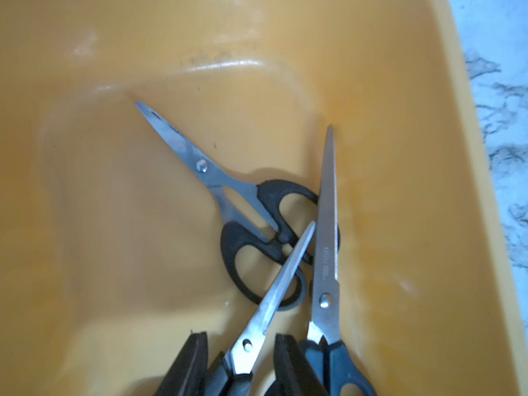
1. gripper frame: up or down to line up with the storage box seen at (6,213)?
Shift up.
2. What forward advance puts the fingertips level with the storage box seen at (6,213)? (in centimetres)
That'd be 1.9 cm.
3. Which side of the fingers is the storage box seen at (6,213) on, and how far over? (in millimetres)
That's 90 mm to the left.
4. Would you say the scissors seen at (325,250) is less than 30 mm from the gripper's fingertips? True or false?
false
